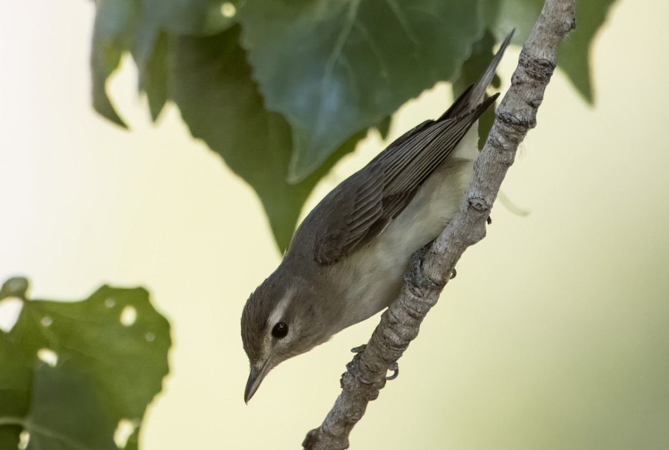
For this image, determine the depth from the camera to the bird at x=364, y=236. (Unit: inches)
10 inches.

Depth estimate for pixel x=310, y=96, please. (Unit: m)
0.24 meters.

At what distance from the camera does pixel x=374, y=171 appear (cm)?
27 centimeters.

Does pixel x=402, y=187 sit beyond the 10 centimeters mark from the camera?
Yes.

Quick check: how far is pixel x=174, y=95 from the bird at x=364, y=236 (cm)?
6 centimeters.

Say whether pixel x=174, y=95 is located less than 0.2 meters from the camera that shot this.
No.

